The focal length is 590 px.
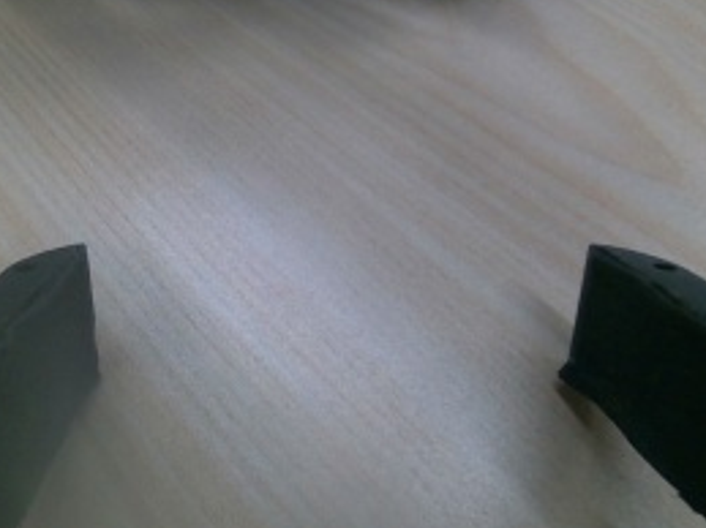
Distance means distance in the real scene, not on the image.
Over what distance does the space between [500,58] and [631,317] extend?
0.082 meters

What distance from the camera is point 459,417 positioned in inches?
4.07

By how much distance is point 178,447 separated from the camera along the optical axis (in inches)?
3.79

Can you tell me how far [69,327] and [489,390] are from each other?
0.069 metres

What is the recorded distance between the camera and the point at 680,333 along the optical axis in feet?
0.238

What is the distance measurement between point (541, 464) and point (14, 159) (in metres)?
0.116

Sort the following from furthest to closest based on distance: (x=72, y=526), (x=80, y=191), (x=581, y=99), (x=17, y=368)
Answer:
1. (x=581, y=99)
2. (x=80, y=191)
3. (x=72, y=526)
4. (x=17, y=368)

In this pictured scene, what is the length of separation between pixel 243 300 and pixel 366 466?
0.036 metres

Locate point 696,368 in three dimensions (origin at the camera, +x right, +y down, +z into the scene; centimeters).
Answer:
(3.8, 1.2, 7.1)

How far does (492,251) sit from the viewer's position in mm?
118

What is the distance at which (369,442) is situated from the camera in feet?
0.328

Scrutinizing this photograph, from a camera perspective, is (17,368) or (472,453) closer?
(17,368)

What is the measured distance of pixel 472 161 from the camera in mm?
127

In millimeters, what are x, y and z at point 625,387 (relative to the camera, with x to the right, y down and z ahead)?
(36, 16, 84)

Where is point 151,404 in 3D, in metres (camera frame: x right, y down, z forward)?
(-0.035, 0.024, 0.099)

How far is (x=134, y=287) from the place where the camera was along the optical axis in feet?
0.352

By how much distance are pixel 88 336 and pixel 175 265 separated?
0.027 meters

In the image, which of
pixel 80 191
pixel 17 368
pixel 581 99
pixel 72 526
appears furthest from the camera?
pixel 581 99

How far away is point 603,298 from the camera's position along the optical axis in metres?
0.085

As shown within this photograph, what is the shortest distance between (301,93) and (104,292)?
2.41 inches

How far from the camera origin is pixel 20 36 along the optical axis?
5.19 inches

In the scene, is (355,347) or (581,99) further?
(581,99)

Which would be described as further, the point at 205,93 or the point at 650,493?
the point at 205,93
